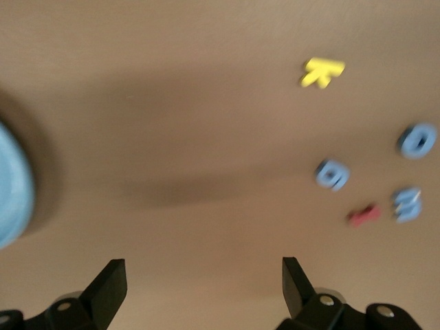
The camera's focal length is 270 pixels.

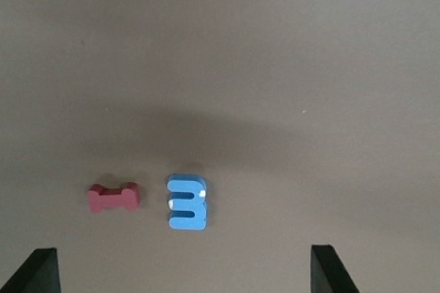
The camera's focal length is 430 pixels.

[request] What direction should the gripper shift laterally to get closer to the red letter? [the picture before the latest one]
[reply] Right
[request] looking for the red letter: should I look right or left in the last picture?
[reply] Left
